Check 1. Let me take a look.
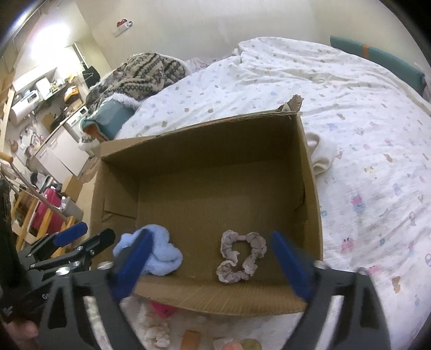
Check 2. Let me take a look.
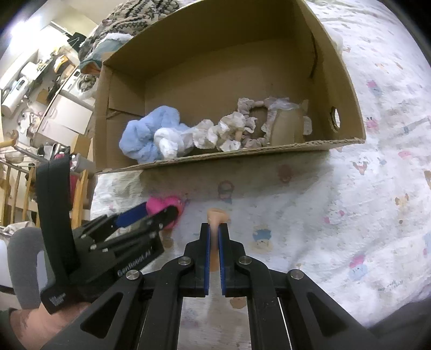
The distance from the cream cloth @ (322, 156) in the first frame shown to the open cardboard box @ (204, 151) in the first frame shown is 17.5 cm.
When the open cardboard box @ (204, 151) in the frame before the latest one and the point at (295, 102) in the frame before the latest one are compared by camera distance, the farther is the open cardboard box @ (204, 151) in the frame before the latest one.
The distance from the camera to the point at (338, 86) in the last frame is 8.5 cm.
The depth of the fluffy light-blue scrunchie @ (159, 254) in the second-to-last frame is 21.6 cm.
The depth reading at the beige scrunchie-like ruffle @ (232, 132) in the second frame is 17.5 cm.
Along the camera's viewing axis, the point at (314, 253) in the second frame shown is 12.4 cm out.
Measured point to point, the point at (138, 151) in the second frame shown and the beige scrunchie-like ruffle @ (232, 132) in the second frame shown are 12.2 cm apart.
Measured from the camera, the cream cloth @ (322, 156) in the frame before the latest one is 20.9 cm away.
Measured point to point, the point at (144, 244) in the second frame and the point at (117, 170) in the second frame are 10.0 cm apart.
